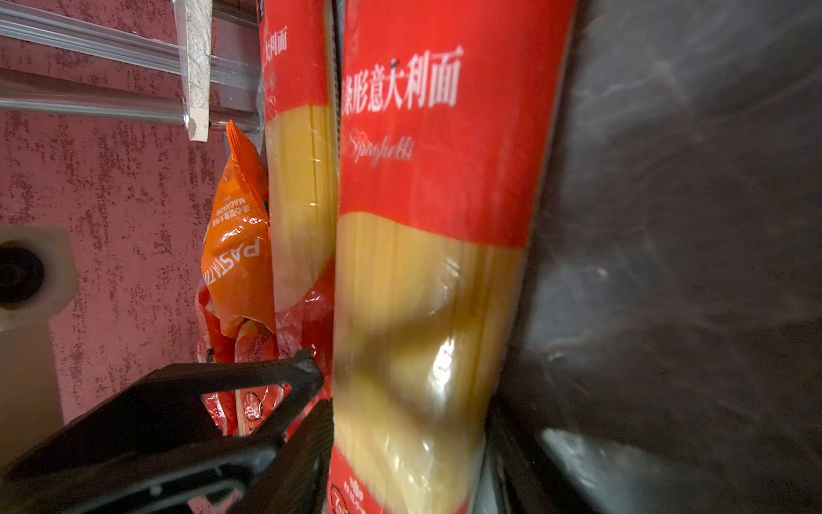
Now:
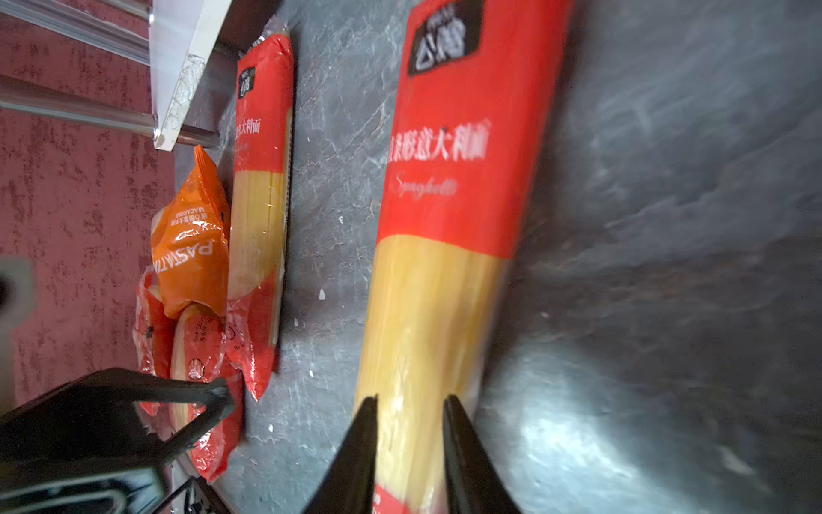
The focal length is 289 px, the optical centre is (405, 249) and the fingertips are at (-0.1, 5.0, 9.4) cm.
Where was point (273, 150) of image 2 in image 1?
[310, 70]
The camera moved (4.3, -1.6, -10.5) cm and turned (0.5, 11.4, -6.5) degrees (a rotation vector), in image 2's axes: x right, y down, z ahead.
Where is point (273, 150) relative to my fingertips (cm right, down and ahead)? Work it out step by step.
In image 1: (310, 70)
Lens distortion: small
Corrected for the turn = (310, 70) rotated by (-0.5, -11.4, 6.5) degrees = (265, 45)
Disparity in y = 45 − 150 = -105 px
Pixels from centre = 45 − 249 = -204 px
Depth = (focal length × move down − pixels from centre × move ahead) ÷ disparity = (289 × (-1.6) − (-204) × (-10.5)) ÷ (-105) = (-462.4 − 2142) ÷ (-105) = -2604.4 ÷ (-105) = 24.8 cm
Right of the camera ≈ -11.3 cm
Down from the camera ≈ -7.9 cm
Offset = (right, down, depth) − fingertips = (-11.3, -7.9, 24.8) − (-0.1, 5.0, 9.4) = (-11.2, -12.9, 15.4) cm
Between the fingers? no
